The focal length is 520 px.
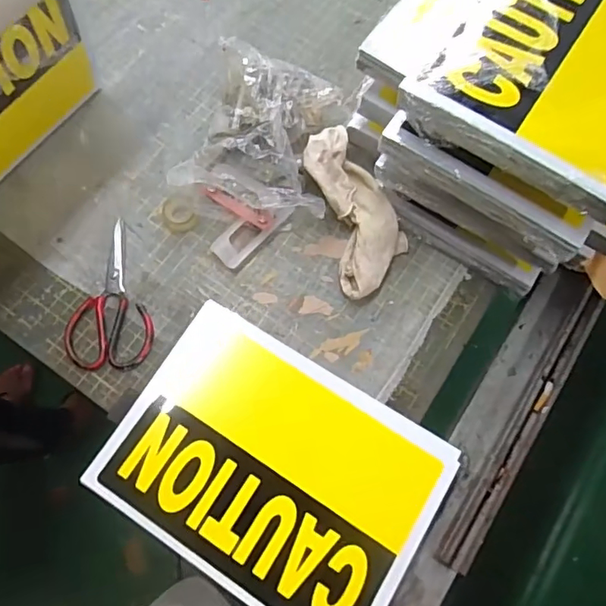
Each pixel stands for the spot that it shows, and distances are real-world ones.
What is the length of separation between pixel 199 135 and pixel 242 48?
15.2cm

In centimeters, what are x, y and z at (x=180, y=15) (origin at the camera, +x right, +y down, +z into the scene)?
(-20.8, -48.7, 87.2)

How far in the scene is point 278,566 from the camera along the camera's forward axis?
570 millimetres

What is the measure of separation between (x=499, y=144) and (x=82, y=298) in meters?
0.549

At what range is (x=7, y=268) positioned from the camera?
71.0 cm

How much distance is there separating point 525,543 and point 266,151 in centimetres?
118.5

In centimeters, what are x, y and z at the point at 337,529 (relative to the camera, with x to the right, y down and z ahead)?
(3.9, 25.2, 58.2)

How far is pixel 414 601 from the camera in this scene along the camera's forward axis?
594mm

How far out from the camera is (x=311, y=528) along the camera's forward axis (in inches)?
22.96

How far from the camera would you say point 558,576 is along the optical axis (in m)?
1.299

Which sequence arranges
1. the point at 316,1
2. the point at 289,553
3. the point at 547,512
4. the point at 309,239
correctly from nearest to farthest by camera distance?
the point at 289,553 < the point at 309,239 < the point at 316,1 < the point at 547,512

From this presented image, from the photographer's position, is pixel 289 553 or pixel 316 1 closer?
pixel 289 553

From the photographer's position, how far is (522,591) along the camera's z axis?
1281 mm

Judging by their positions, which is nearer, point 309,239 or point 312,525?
point 312,525

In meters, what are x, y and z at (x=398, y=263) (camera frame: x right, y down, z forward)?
(0.132, -0.055, 0.719)

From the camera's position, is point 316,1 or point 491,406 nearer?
point 491,406

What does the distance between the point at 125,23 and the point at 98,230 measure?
39.0 cm

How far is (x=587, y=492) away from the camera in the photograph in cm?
134.4

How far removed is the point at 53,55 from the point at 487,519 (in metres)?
0.781

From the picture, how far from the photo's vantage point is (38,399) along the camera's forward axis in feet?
4.574

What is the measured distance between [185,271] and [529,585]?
3.843 ft

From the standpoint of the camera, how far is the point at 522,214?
569 millimetres

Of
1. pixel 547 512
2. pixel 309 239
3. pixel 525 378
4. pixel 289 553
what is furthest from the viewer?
pixel 547 512
